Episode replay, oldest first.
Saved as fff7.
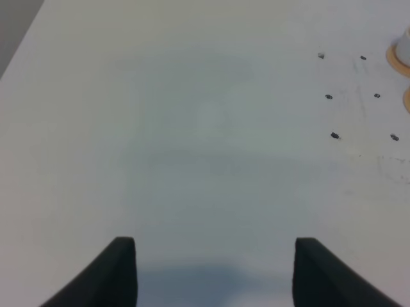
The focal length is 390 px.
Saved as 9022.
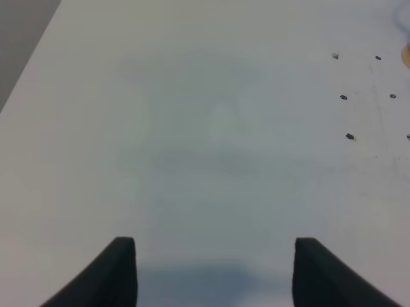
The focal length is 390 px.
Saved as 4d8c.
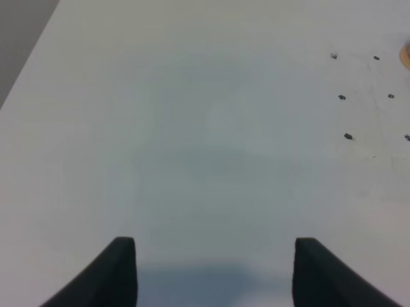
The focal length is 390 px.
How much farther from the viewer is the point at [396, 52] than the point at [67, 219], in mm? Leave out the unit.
157

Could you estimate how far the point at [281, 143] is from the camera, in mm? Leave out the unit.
374

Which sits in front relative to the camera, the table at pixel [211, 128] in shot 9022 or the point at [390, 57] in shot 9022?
table at pixel [211, 128] in shot 9022

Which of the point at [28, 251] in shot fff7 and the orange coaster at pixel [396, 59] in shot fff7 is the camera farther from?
orange coaster at pixel [396, 59] in shot fff7

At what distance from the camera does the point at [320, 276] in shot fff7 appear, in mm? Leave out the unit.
100

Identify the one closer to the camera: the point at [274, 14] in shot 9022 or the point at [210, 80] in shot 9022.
point at [210, 80] in shot 9022

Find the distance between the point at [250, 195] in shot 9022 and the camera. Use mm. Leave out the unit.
336

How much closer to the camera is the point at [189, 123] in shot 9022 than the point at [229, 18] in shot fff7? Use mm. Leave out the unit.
115

